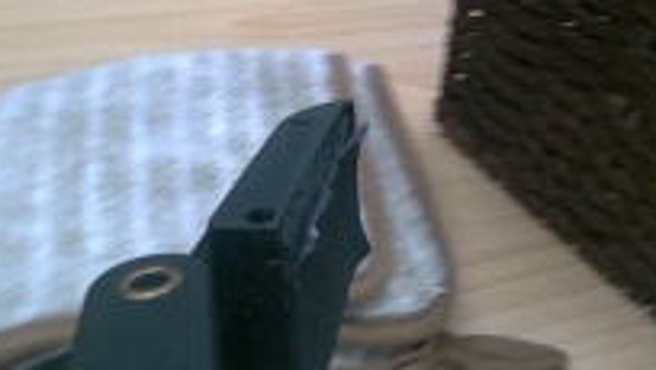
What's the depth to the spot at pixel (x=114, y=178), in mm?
229 millimeters.
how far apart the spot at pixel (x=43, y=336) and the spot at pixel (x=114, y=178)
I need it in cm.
5.8 centimeters.
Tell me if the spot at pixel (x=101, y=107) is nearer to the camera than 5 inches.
No.
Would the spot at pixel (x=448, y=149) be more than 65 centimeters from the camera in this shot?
No.
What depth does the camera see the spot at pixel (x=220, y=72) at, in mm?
266 millimeters.
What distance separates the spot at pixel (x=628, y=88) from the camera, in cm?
20.4 centimeters.
